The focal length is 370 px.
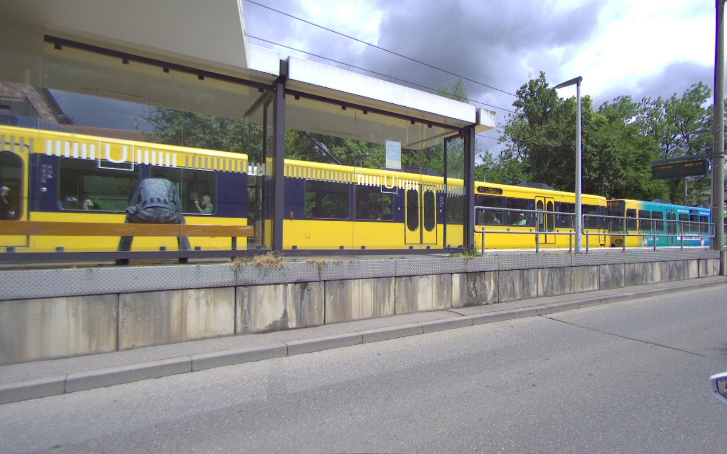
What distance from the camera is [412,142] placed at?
8.42 m

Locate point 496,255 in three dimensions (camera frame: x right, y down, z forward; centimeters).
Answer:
(245, 47, 705)

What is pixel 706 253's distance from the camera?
1263 centimetres

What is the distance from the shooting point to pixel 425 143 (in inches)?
336

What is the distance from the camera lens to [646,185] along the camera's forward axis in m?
32.2

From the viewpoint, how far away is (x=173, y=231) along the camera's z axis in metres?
4.36

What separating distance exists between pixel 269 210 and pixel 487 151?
2442 centimetres

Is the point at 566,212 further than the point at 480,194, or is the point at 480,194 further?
the point at 480,194

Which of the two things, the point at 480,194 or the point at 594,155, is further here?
the point at 594,155

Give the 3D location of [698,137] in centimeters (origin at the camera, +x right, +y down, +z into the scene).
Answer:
(3397, -905, 3811)

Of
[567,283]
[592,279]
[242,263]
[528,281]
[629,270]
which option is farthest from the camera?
[629,270]

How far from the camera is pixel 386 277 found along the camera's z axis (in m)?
5.71

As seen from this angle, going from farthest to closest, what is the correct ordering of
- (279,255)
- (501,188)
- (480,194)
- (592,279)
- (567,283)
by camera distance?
(480,194)
(501,188)
(592,279)
(567,283)
(279,255)

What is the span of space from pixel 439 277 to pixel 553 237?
13341 millimetres

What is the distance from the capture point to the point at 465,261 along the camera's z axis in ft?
21.6

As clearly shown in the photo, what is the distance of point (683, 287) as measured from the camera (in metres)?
9.71

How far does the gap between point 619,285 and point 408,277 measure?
6.47 metres

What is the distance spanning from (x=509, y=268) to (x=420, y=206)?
612cm

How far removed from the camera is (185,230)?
4441 mm

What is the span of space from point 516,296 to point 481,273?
3.62 feet

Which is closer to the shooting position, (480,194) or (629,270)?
(629,270)

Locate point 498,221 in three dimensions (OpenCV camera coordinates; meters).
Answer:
(5.46, -0.32, 15.40)

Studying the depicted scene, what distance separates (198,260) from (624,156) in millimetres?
35762
